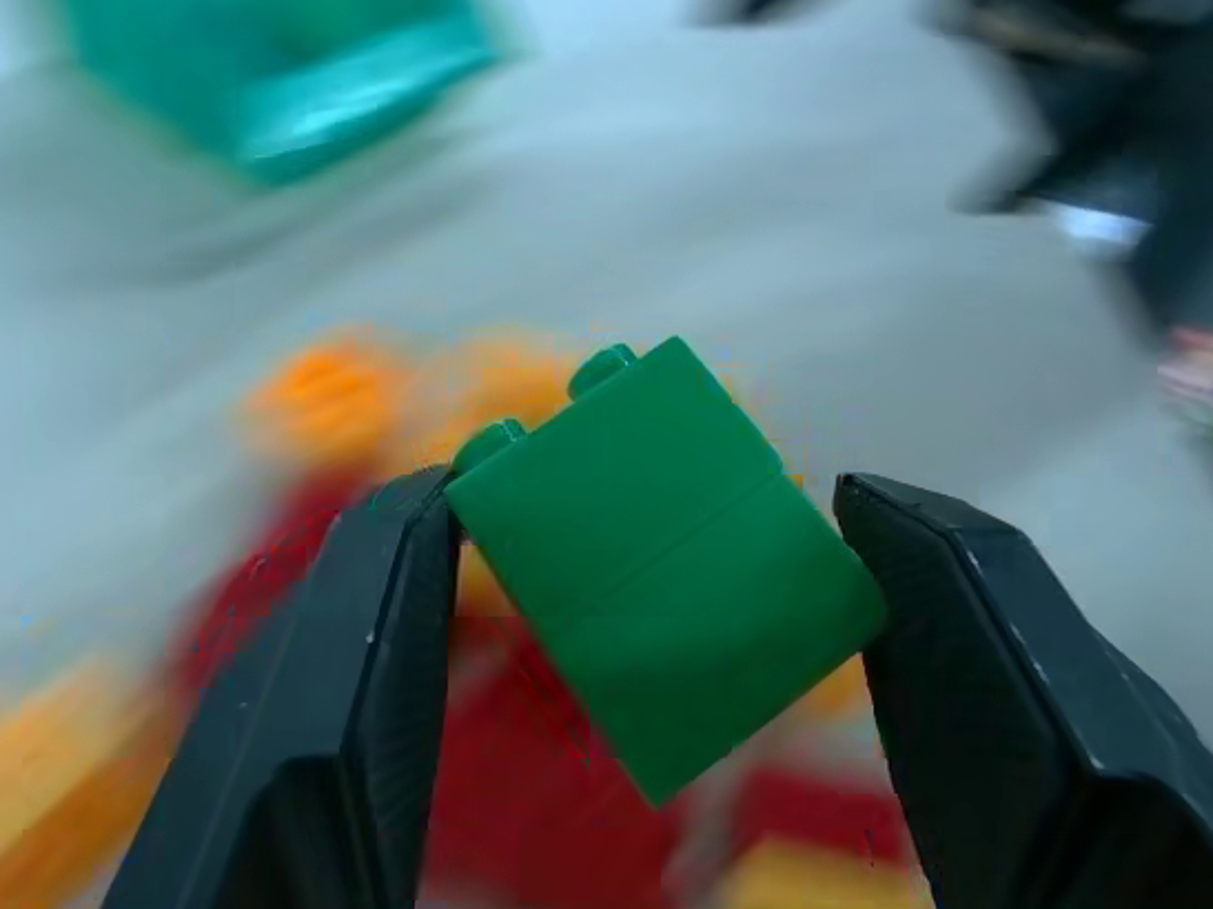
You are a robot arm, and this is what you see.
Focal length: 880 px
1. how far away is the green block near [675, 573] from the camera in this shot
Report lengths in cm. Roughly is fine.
9 cm from the camera.
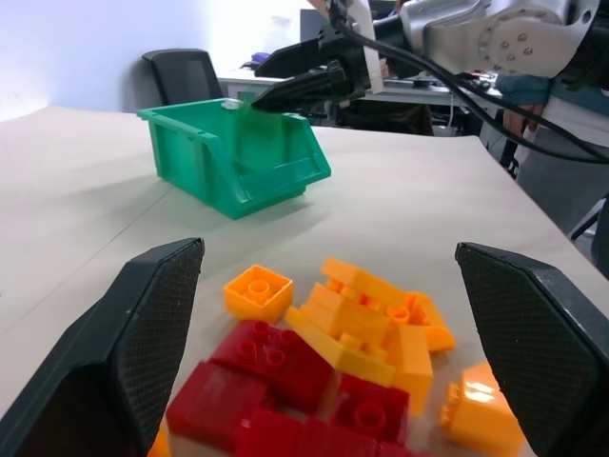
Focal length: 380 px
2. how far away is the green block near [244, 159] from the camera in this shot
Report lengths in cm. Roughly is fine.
46 cm from the camera.
